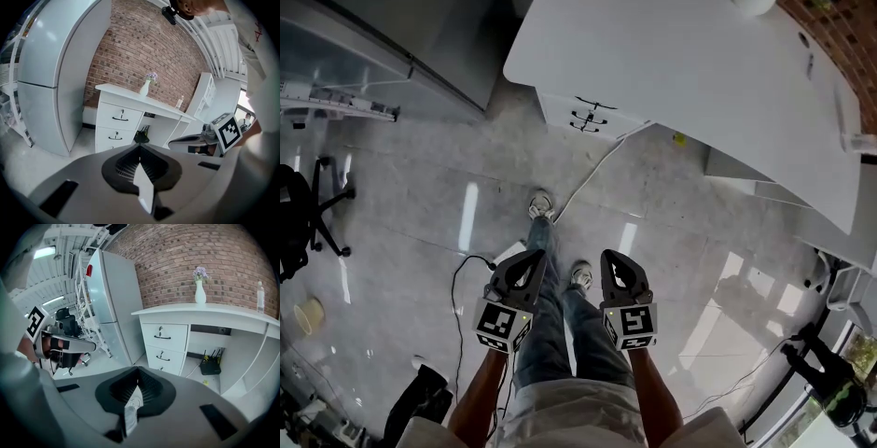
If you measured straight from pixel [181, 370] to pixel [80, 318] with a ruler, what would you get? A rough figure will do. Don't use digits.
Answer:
three hundred thirty-one centimetres
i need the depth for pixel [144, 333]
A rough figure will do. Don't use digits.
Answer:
fifty-one centimetres
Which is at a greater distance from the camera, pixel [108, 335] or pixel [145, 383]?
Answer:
pixel [108, 335]
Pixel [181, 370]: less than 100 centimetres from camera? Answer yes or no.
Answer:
yes
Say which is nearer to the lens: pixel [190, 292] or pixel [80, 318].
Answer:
pixel [190, 292]
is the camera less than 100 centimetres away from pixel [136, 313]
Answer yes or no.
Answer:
yes
